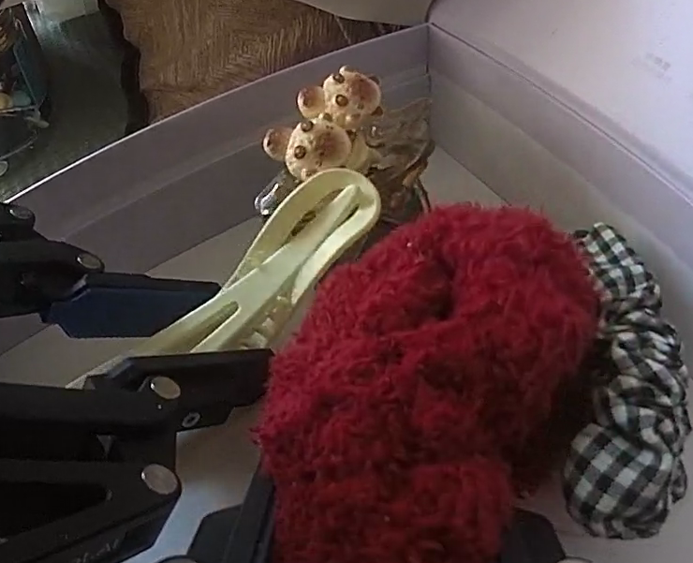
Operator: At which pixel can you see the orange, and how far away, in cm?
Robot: I can't tell, because I don't see any orange.
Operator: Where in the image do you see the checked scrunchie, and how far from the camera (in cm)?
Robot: (634, 402), 10.4 centimeters
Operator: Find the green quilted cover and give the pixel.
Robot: I can't see the green quilted cover here.
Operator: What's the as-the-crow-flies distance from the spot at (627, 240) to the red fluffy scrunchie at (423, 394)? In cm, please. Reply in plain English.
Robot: Going straight from the spot at (627, 240) to the red fluffy scrunchie at (423, 394) covers 10.1 centimeters.
